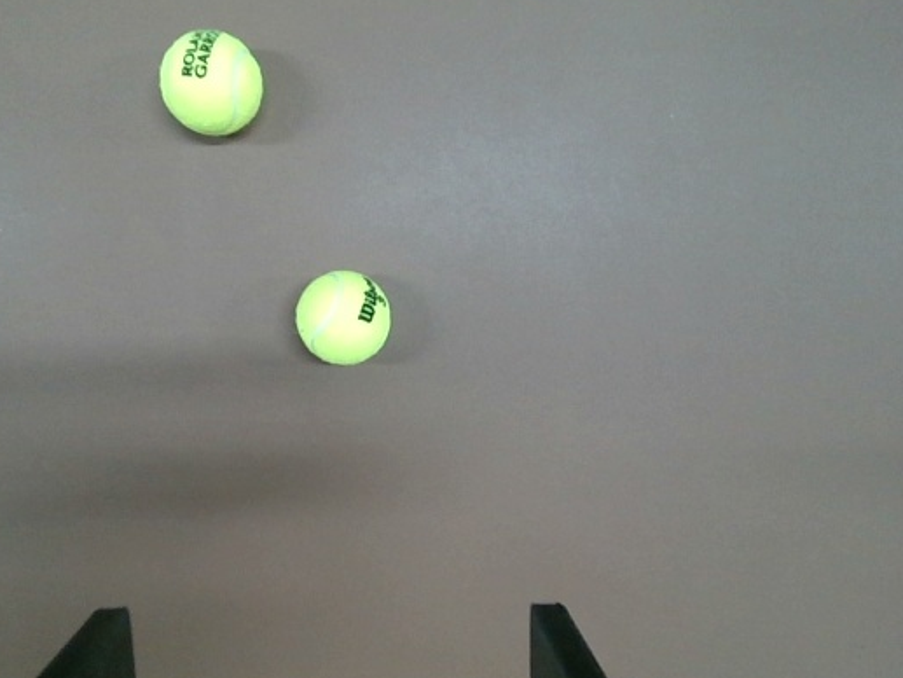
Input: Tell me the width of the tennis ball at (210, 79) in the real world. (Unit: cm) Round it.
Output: 7 cm
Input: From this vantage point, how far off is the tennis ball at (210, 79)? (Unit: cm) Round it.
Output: 44 cm
